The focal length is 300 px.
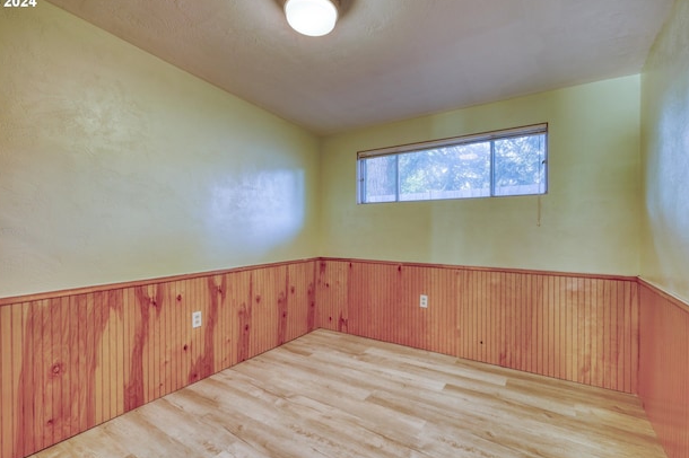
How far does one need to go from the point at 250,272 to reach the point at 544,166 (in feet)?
8.98

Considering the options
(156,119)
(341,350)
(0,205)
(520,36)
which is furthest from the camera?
(341,350)

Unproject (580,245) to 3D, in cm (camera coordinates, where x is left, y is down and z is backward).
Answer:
(-187, 13, -234)

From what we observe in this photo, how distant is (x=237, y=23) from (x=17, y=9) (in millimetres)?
1051

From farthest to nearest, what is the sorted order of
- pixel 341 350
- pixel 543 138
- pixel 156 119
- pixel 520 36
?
pixel 341 350 > pixel 543 138 > pixel 156 119 > pixel 520 36

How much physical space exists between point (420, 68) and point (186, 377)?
2.87 metres

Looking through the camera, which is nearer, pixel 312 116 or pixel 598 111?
pixel 598 111

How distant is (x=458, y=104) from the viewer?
8.90ft

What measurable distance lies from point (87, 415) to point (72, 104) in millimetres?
1803

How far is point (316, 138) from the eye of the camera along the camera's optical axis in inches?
146

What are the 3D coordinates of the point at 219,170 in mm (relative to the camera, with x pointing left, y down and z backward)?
(1049, -488, -2521)

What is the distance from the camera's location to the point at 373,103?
8.93ft

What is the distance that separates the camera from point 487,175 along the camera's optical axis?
8.94 feet

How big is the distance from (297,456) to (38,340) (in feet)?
4.91

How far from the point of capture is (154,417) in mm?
1857

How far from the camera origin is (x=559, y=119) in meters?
2.40

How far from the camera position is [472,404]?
6.60ft

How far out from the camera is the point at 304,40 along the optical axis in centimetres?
184

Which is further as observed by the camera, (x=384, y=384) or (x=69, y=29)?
(x=384, y=384)

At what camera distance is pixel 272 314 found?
9.98 ft

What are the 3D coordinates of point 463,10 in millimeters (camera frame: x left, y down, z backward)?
(-627, -1147, -1572)

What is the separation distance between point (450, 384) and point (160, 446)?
6.36 feet

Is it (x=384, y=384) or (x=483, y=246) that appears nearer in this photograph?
(x=384, y=384)
